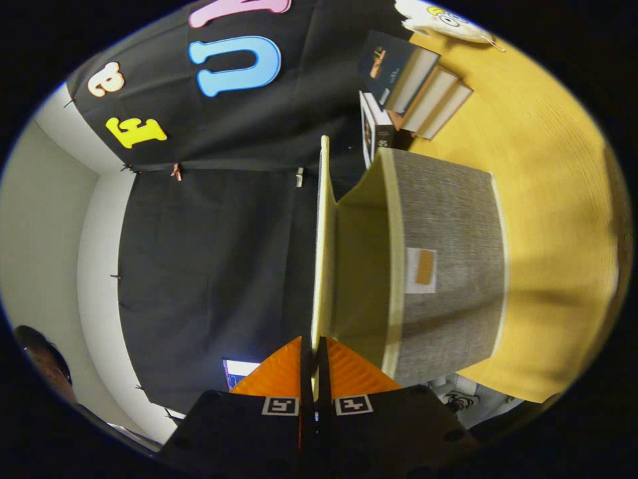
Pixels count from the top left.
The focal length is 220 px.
For this image, determine the depth of point (190, 177). (in centimetres) Reply in plain English. -> 104 cm.
Estimate the distance between the camera and point (160, 256). (in centimetres) Reply in plain English. -> It's roughly 92 cm from the lens.
Estimate the true distance between point (192, 373) and point (190, 177). (in centimetres) Reply in plain English. -> The distance is about 121 cm.
What's the z-distance of point (216, 281) from the camera, in centimetres? Reply in plain English. -> About 92 cm.
If you stretched a string from point (143, 279) straight to point (160, 256), how long would it be, in centimetres? Reply in plain English. -> Close to 19 cm.
Depth estimate for point (192, 373), please. (in centimetres) Reply in plain English. -> Roughly 79 cm.
